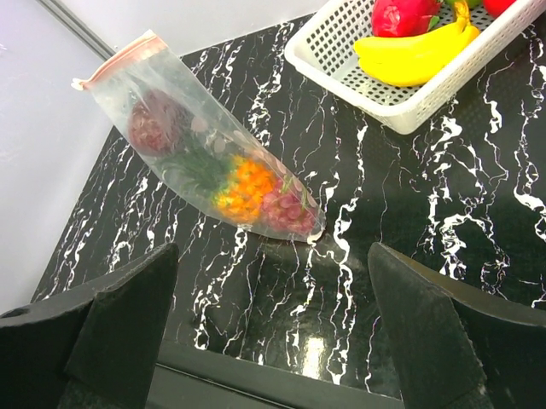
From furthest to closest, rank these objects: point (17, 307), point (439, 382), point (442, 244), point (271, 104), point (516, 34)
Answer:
point (17, 307), point (271, 104), point (516, 34), point (442, 244), point (439, 382)

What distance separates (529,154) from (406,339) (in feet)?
1.327

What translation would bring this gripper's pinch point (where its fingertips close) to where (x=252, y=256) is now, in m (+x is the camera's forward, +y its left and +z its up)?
(0.371, 0.036, -0.056)

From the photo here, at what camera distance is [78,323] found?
0.075 meters

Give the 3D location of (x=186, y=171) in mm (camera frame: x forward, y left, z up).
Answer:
(373, 100, 41)

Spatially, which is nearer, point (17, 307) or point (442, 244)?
point (442, 244)

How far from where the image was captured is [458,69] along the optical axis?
1.246 feet

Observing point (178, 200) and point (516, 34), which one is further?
point (178, 200)

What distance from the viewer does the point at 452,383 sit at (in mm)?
80

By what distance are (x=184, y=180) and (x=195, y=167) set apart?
0.081 ft

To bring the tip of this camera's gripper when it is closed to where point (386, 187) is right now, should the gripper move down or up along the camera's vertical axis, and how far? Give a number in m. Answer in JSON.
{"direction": "up", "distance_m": 0.049}

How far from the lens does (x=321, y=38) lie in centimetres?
55.1

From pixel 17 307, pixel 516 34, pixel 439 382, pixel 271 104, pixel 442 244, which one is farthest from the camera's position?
pixel 17 307

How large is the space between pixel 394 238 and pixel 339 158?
0.522 ft

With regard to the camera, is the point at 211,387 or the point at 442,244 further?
the point at 211,387

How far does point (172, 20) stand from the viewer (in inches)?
32.56

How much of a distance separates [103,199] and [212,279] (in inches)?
16.60

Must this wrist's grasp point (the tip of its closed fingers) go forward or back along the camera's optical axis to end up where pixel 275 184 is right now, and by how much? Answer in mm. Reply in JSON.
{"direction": "forward", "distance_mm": 256}

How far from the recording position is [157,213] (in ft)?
2.207

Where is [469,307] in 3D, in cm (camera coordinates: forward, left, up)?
(7.7, -4.5, -2.3)

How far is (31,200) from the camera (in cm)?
79.9

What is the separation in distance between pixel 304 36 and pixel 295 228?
31.5cm

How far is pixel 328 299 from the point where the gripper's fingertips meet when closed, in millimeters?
311

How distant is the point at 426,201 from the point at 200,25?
709mm

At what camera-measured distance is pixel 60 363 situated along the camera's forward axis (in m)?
0.069

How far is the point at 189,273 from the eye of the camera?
1.851 feet

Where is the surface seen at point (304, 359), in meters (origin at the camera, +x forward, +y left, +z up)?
(0.417, -0.035, -0.189)
